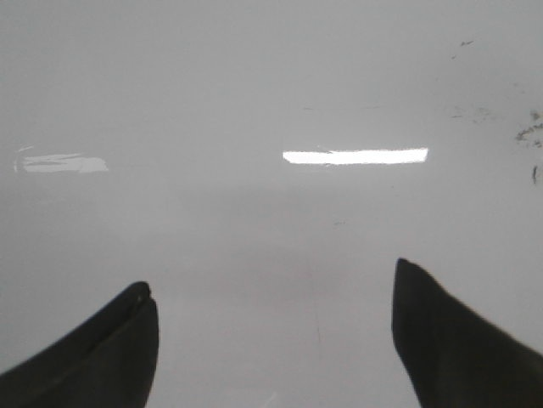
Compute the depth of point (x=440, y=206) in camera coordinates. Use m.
0.345 meters
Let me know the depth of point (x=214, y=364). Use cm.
37.6 centimeters
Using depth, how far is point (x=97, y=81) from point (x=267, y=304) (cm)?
24.9 centimeters
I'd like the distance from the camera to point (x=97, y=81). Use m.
0.374 meters
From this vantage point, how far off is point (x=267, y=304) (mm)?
367 millimeters
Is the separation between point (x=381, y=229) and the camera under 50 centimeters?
yes
